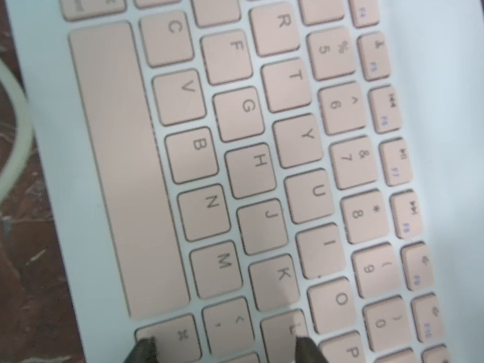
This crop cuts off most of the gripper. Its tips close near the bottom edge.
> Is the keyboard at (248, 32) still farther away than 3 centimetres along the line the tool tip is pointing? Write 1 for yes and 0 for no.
1
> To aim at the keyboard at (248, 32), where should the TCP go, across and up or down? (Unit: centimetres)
1 centimetre to the right and 8 centimetres up in the tool frame.
